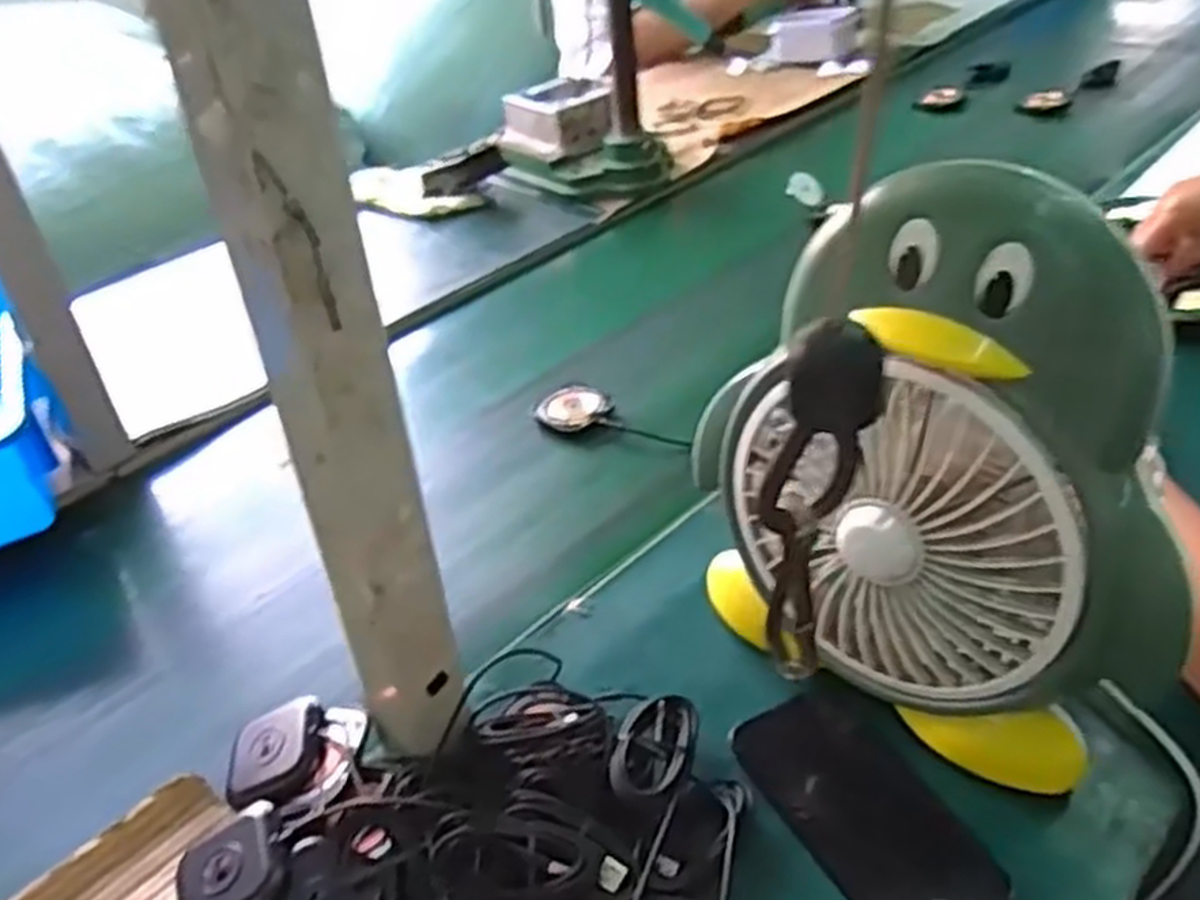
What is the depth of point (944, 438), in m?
0.46
